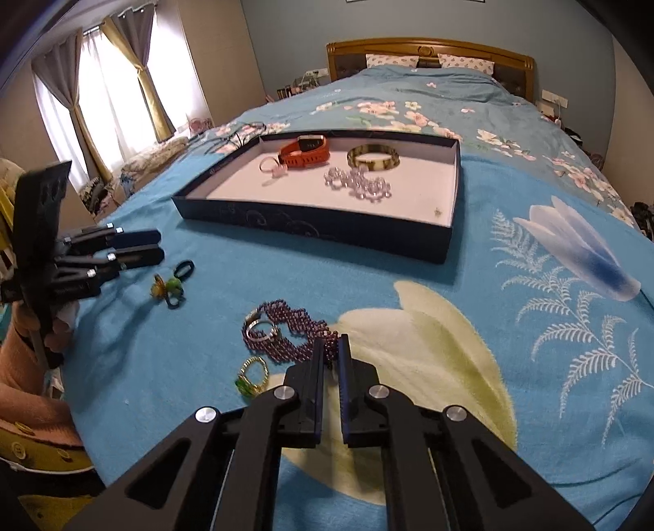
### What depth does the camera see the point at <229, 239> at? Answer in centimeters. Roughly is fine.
22 cm

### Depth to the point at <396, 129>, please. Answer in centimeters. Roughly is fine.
48 cm

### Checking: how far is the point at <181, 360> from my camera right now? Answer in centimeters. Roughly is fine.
14 cm

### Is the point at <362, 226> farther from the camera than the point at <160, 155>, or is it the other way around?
the point at <160, 155>

